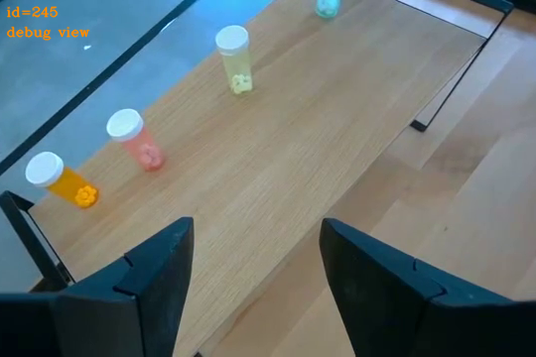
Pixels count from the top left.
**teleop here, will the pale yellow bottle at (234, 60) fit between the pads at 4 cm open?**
yes

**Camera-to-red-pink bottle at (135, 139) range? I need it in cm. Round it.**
~24 cm

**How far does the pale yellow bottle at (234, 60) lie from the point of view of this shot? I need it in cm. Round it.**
~27 cm

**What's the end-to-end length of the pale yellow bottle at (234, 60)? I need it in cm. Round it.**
~6 cm

